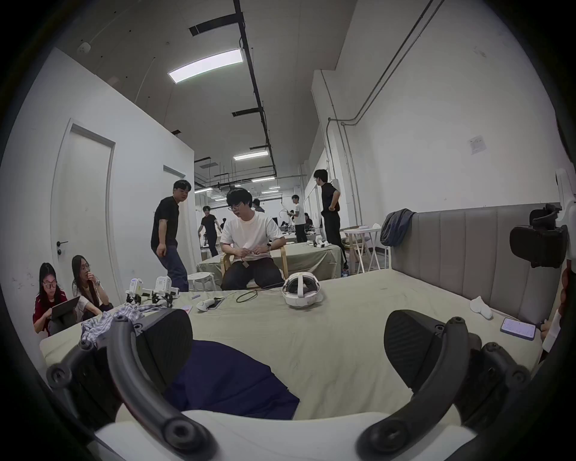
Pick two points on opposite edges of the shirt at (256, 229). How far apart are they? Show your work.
True size ~ 55.1 cm
Edge pixels: (220, 239), (277, 224)
Apparent size = sqrt((277 - 220)**2 + (239 - 224)**2) = 59 px
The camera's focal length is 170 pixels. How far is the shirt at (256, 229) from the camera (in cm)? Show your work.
Depth = focal length * true size / apparent size = 170 * 55.1 / 59 = 158.8 cm
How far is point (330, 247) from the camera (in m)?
2.250
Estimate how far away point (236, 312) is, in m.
0.762
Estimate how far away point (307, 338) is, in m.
0.510
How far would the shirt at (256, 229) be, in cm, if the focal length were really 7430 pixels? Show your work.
Depth = focal length * true size / apparent size = 7430 * 55.1 / 59 = 6938.9 cm
